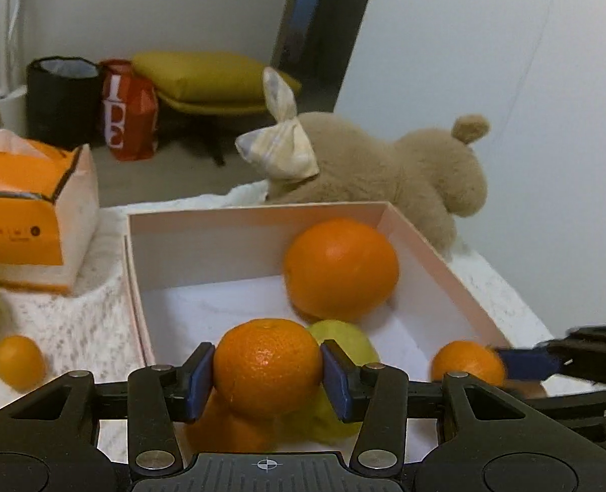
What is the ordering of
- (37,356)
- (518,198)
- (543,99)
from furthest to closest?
(518,198)
(543,99)
(37,356)

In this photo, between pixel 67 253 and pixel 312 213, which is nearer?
pixel 67 253

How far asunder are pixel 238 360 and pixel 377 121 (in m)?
0.780

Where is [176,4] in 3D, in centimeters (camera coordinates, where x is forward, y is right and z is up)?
(133.1, -51.9, 106.1)

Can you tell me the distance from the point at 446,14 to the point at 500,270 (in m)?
0.488

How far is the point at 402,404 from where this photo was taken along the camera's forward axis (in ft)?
0.268

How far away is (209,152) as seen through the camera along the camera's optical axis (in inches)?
58.91

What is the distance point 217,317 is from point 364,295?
96 mm

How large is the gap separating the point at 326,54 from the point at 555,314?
257.2 centimetres

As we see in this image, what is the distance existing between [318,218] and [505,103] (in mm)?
491

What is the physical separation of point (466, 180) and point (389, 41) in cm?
55.7

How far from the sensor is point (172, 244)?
0.217m

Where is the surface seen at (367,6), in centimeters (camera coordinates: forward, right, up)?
(75.0, 16.5, 56.1)

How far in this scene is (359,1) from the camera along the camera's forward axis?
222.6 centimetres

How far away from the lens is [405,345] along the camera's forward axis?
0.268 metres

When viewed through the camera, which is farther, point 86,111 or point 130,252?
point 86,111

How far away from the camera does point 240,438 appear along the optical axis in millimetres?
129

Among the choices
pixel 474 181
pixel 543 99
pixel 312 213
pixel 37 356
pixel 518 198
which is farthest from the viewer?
pixel 518 198

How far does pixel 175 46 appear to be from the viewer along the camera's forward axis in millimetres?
1466

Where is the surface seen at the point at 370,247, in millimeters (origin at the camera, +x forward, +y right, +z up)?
(239, 43, 0)

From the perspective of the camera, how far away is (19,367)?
0.148 m

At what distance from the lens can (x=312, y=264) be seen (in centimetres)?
23.1

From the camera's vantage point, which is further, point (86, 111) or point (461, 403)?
point (86, 111)
